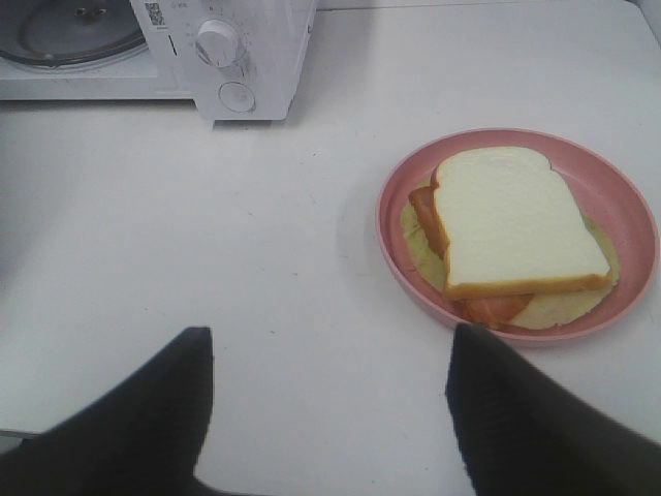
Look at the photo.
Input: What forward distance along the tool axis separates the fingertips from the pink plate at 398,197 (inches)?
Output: 12.7
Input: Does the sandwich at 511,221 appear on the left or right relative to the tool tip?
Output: right
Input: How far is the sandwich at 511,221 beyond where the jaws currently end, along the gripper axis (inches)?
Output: 9.9
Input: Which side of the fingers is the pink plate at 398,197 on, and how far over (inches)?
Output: right: 2.5
